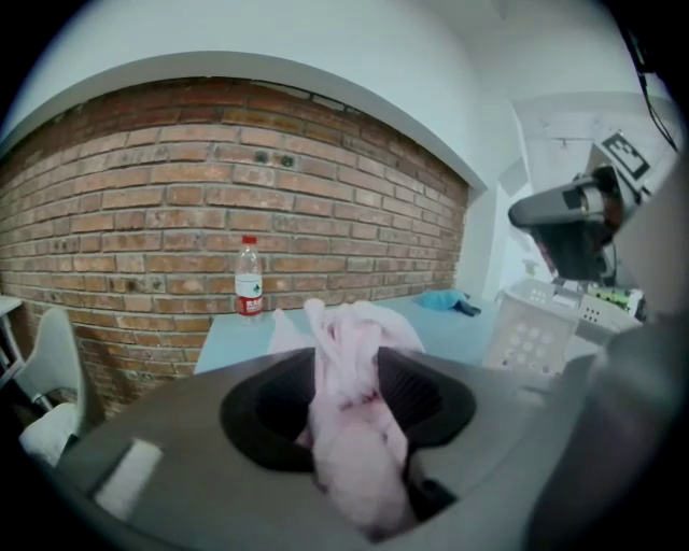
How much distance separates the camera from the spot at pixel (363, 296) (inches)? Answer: 24.5
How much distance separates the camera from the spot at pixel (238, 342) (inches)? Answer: 12.2
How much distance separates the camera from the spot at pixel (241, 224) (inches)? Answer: 14.9
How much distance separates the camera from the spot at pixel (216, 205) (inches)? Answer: 13.3
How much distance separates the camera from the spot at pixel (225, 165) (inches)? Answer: 12.6
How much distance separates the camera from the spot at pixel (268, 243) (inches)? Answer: 16.7
